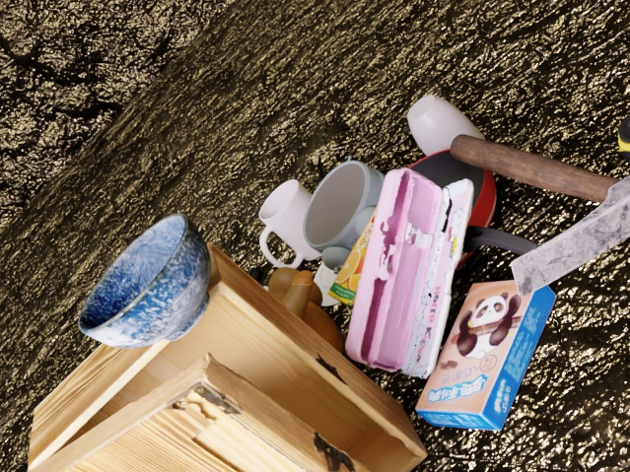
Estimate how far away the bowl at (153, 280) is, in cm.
68.5
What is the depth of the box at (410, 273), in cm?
89.2
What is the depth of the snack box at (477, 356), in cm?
85.6
